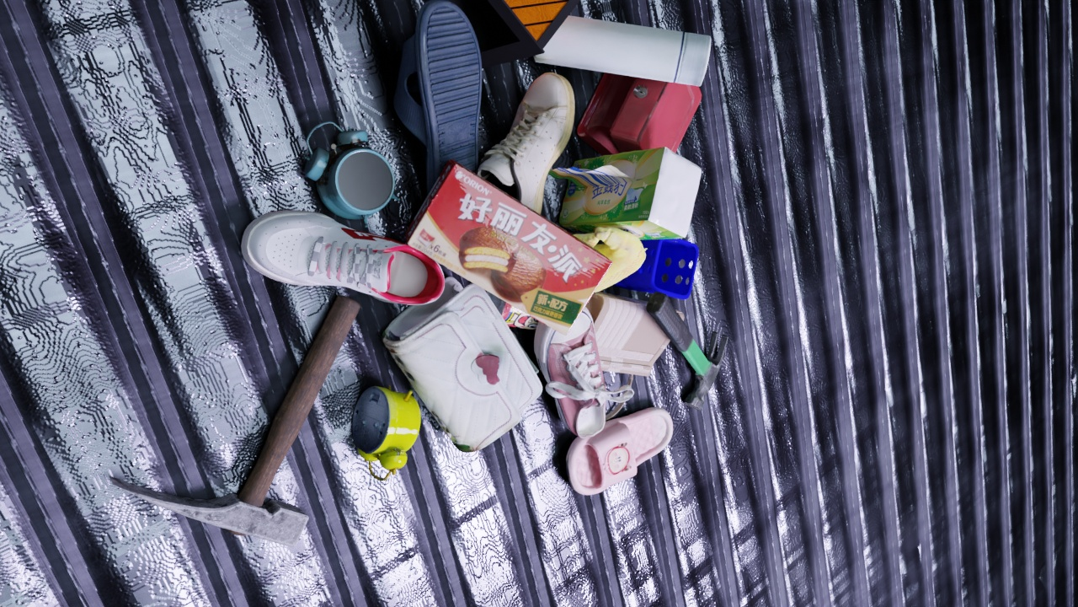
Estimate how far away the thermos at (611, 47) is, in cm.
102.9
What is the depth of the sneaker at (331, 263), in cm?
89.8
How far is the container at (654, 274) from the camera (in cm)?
116.0
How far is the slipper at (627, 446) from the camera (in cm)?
121.8
